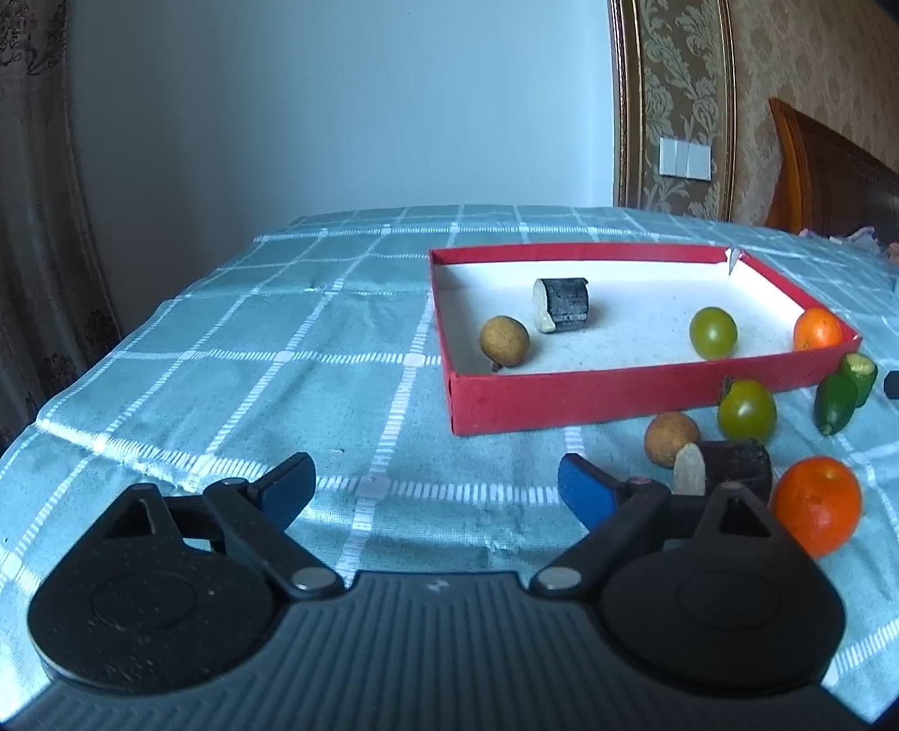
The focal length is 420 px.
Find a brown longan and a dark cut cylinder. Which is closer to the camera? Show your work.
Brown longan: pixel (504, 350), depth ≈ 21.9 cm
Dark cut cylinder: pixel (562, 304), depth ≈ 24.4 cm
Depths: 21.9 < 24.4
Closer to the camera: brown longan
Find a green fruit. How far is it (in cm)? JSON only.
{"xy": [712, 332], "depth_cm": 21.5}
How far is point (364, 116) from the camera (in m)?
0.719
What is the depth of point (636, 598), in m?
0.052
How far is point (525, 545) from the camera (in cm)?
13.7
